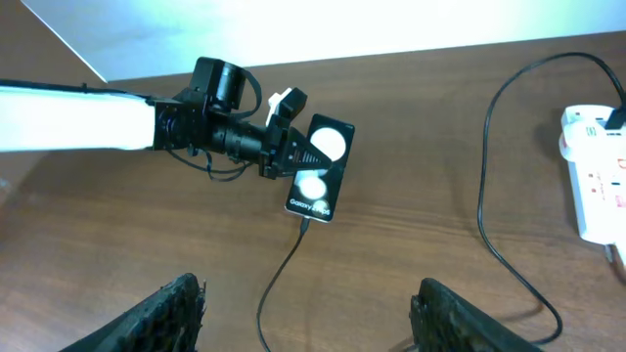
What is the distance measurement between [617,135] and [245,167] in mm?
550

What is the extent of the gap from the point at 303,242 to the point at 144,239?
1.026 ft

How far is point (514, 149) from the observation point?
18.89 inches

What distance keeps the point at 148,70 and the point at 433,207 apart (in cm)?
88.5

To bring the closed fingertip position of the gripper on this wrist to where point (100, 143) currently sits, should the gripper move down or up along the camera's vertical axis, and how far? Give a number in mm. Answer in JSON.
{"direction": "up", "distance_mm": 67}

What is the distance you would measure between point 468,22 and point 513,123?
232 millimetres

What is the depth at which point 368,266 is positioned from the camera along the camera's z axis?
43.9 cm

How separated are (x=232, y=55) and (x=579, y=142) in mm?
730

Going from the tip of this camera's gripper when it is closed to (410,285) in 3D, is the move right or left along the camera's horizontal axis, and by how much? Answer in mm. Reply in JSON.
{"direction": "right", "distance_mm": 130}

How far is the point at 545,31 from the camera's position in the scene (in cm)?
58.2

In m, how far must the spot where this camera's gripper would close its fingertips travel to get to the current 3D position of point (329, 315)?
0.356

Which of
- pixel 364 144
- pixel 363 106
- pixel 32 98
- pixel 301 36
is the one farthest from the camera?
pixel 301 36

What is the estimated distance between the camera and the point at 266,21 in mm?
704

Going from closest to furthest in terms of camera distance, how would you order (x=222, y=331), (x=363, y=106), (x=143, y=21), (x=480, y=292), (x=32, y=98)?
(x=32, y=98) < (x=480, y=292) < (x=222, y=331) < (x=363, y=106) < (x=143, y=21)

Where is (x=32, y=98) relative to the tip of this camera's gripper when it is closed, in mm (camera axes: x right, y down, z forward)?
(-239, -101, 177)

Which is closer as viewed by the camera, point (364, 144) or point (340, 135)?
point (340, 135)

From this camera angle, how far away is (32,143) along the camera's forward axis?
27.9cm

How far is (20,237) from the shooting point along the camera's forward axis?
0.689 m

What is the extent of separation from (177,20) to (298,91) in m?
0.476

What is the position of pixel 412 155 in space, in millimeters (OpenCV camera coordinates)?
(169, -31, 525)

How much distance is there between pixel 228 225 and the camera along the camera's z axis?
0.548m

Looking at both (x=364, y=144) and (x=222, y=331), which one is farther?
(x=364, y=144)

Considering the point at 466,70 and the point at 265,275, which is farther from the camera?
the point at 466,70

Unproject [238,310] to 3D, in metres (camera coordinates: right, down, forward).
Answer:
(-0.103, 0.195, 0.455)

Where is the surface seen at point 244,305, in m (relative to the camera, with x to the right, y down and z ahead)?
(-0.095, 0.188, 0.456)

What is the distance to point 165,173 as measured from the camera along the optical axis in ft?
2.220

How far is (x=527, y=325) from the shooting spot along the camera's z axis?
0.351 m
